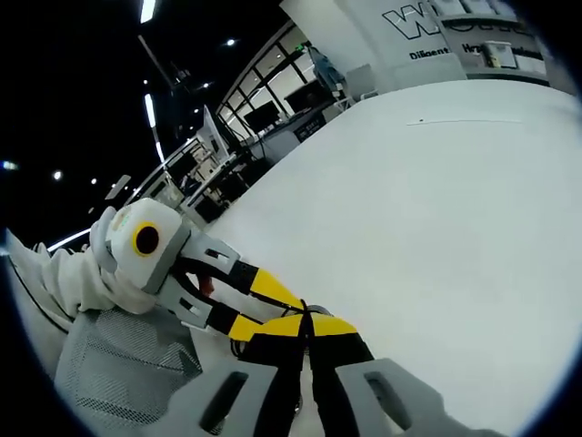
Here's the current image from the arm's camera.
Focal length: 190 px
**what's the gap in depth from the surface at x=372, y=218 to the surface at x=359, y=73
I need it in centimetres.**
roughly 142.0 centimetres

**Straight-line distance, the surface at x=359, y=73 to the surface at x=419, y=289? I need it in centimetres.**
roughly 240.0 centimetres

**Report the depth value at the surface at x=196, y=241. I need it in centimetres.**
roughly 16.4 centimetres

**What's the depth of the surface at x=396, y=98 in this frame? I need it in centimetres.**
roughly 57.8 centimetres

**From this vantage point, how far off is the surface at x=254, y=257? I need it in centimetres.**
roughly 29.0 centimetres

